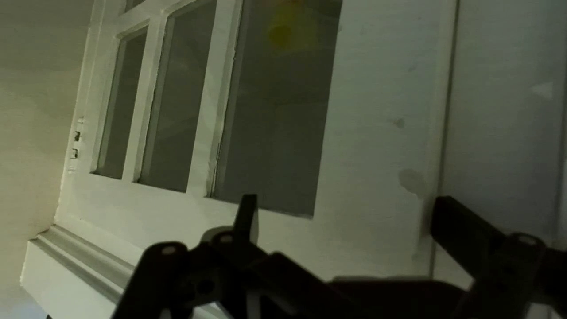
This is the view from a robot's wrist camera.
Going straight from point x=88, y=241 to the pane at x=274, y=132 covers 0.313 m.
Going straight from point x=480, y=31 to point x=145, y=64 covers 0.332 m.
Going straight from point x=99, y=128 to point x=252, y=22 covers 0.286 m.
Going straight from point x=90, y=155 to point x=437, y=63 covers 0.439 m.
